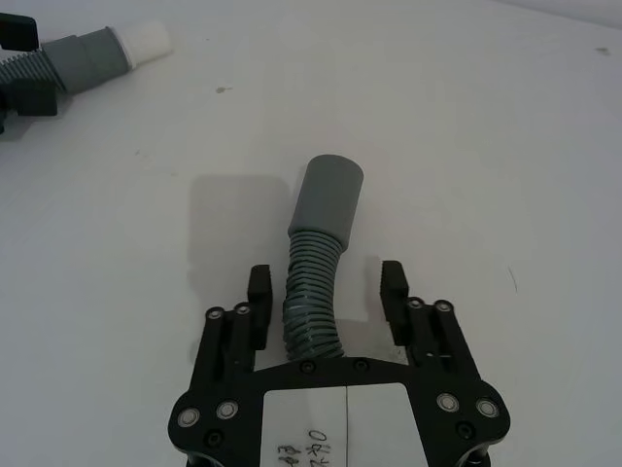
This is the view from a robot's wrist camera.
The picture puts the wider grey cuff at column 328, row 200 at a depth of 17.5 centimetres.
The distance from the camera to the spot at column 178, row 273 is 18.0 centimetres.
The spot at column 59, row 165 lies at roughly 19.9 centimetres from the camera.
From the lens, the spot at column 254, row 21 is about 26.1 centimetres away.
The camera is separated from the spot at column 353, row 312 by 17.8 centimetres.
